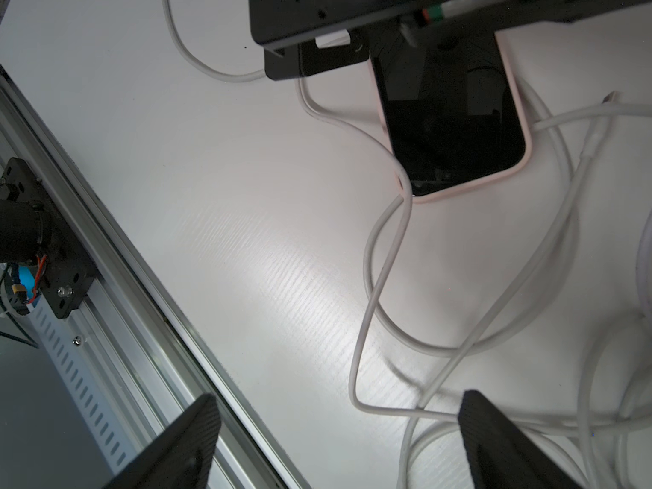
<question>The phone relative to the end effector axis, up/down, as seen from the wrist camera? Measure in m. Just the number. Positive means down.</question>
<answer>-0.075</answer>
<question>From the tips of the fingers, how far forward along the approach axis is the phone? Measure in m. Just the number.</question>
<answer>0.131</answer>
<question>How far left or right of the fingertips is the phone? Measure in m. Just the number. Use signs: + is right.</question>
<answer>+0.067</answer>
